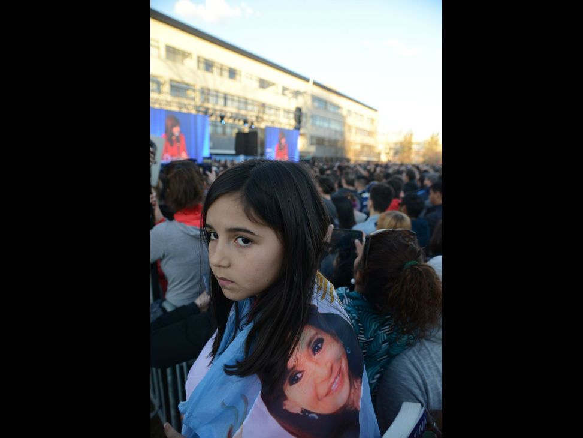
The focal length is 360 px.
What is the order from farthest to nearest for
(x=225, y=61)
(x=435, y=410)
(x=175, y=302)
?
1. (x=225, y=61)
2. (x=175, y=302)
3. (x=435, y=410)

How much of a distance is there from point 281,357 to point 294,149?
746 inches

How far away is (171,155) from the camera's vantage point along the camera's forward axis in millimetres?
10891

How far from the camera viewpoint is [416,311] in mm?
1227

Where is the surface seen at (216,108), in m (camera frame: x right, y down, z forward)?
(-5.85, -8.57, 28.13)

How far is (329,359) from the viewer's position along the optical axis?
0.71 m

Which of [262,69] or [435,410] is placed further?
[262,69]

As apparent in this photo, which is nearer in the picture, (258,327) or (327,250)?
(258,327)

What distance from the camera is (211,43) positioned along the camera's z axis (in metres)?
26.6

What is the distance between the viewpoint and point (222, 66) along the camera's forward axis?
2811 centimetres

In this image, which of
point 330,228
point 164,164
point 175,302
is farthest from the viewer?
point 164,164

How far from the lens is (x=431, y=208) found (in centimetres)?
433

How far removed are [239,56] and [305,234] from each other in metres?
32.4

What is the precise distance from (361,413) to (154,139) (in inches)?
192

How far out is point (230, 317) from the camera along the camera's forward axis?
945mm

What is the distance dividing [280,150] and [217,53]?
14.4 meters

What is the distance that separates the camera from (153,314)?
2.27 m

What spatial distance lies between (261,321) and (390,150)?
36.7m

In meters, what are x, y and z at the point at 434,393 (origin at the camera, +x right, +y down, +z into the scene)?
(0.49, 0.60, 1.23)

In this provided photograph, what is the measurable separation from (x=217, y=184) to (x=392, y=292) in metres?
0.73

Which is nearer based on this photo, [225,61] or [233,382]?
[233,382]

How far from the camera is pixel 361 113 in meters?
38.3

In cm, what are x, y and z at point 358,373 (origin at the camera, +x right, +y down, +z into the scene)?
(14, 32, 75)
